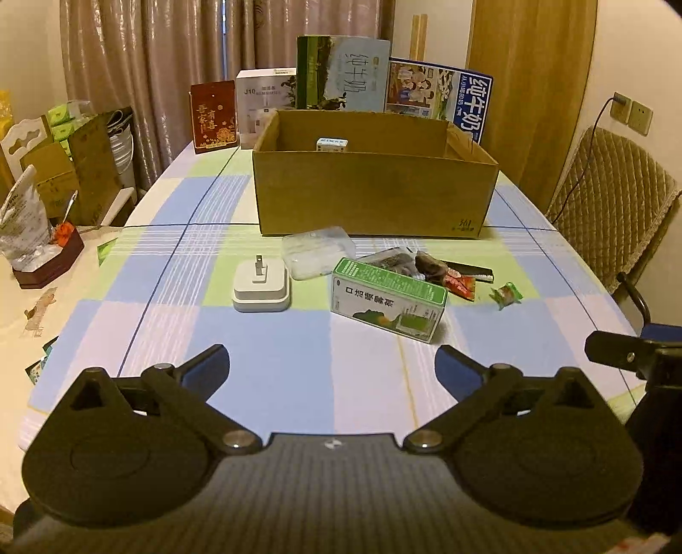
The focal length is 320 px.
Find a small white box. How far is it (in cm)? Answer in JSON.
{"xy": [325, 145], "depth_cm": 39.7}
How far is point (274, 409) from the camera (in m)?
0.258
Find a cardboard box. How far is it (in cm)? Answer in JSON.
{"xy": [406, 176], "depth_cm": 39.5}
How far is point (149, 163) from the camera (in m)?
1.507
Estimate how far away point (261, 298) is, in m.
0.335
